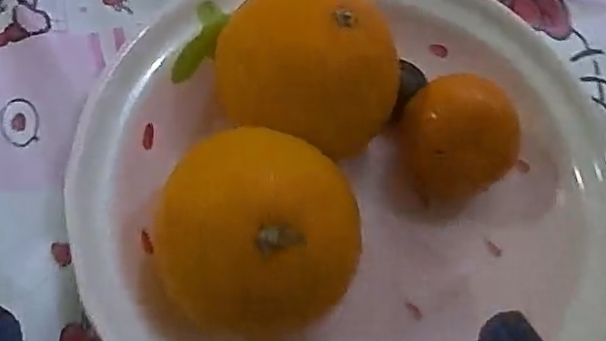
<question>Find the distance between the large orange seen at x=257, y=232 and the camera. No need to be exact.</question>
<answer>It's 15 cm away.</answer>
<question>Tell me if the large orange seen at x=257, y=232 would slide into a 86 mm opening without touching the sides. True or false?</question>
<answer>True.</answer>
